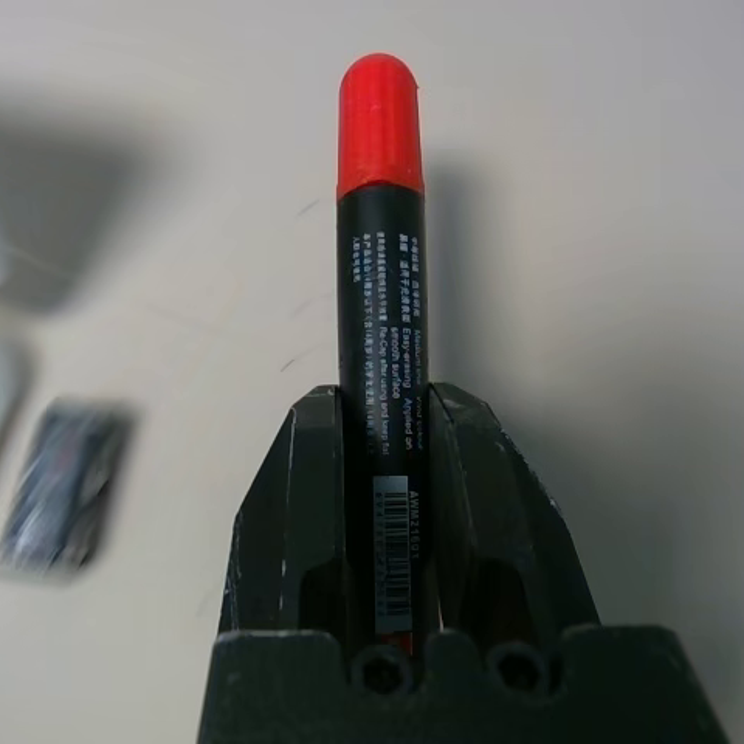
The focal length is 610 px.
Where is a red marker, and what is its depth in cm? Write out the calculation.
Location: (380, 166)
Opposite edges: (340, 354), (427, 352)
Size in pixels = √((427 - 340)² + (354 - 352)²) = 87 px
Real size ≈ 1.6 cm
Distance = focal length × real size / size in pixels = 610 × 1.6 / 87 = 11.2 cm
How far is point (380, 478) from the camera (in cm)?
10.8
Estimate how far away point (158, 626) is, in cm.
15.4
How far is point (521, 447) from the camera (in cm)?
15.5
